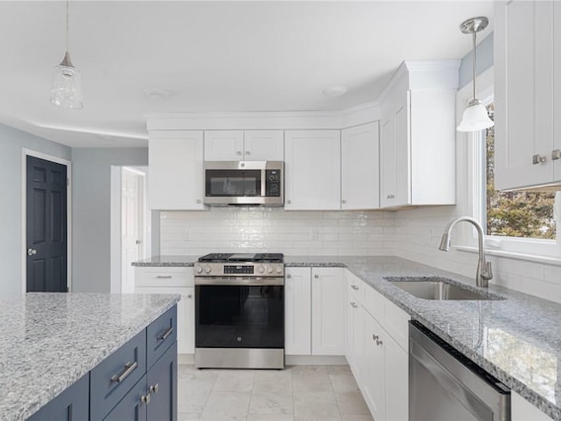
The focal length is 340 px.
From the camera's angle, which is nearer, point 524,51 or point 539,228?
point 524,51

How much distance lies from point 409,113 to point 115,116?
2.66 metres

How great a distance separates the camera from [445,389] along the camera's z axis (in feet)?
3.83

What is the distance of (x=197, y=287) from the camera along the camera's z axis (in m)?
2.97

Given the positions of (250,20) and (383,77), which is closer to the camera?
(250,20)

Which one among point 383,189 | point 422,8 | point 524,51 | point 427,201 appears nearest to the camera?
point 524,51

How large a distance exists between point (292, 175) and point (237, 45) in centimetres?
148

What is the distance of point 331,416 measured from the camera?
7.52ft

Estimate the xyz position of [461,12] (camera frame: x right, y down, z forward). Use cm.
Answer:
(90, -99, 174)

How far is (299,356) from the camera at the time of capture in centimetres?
310

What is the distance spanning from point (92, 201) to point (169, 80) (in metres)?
2.81

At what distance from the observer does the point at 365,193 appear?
3102 millimetres

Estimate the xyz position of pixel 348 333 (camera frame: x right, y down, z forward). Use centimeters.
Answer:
(56, 103, 289)

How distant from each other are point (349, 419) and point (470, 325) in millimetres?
1471

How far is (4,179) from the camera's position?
3.51 m

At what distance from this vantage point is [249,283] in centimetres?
295

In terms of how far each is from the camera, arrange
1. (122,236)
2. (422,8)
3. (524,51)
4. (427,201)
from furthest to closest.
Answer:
(122,236), (427,201), (422,8), (524,51)

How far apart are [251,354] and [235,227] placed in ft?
4.13

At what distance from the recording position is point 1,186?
348 cm

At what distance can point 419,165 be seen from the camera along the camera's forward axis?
7.74ft

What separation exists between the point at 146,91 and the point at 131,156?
2135mm

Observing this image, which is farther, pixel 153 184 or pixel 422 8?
pixel 153 184

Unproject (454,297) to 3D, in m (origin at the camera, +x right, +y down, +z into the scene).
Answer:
(1.00, 0.50, 2.02)
